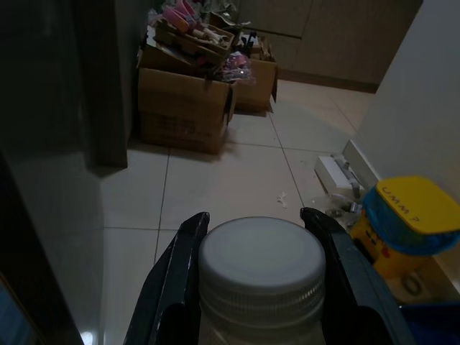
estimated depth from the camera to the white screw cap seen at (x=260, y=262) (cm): 7.4
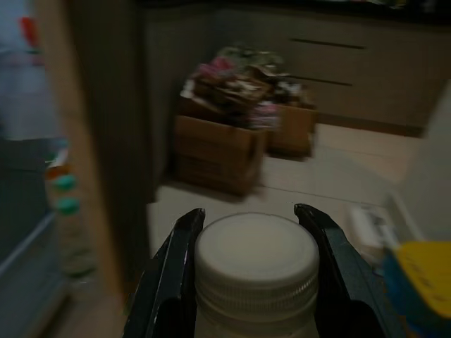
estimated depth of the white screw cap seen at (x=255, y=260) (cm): 7.3
